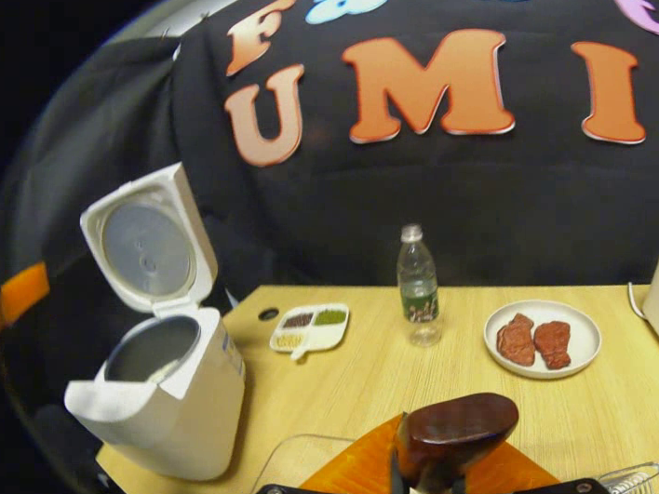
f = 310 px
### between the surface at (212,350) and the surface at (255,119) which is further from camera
the surface at (255,119)

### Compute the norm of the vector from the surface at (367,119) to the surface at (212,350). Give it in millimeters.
589 mm

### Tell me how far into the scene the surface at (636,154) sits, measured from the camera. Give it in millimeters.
348 mm

